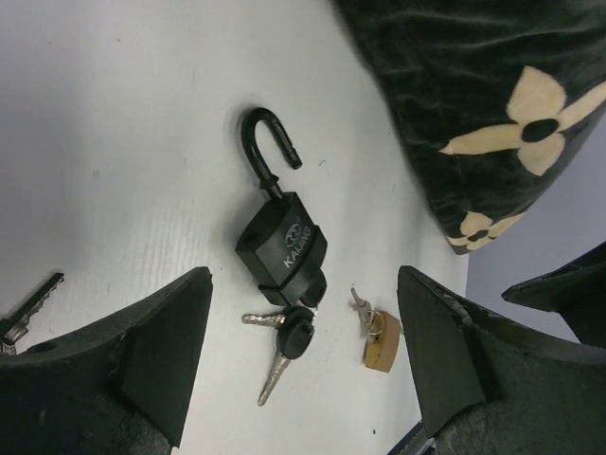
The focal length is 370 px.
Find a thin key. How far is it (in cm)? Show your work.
Position in the image: (280, 362)
Edges: (266, 402), (283, 356)
Span in the image = √((283 − 266)² + (402 − 356)²) = 49 px
Physical span ≈ 3.2 cm
Distance from the camera = focal length × physical span / span in the image = 370 × 3.2 / 49 = 24.2 cm
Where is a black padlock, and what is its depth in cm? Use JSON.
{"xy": [280, 246], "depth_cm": 21.2}
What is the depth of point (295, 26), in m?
0.248
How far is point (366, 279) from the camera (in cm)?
35.8
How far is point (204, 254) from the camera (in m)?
0.200
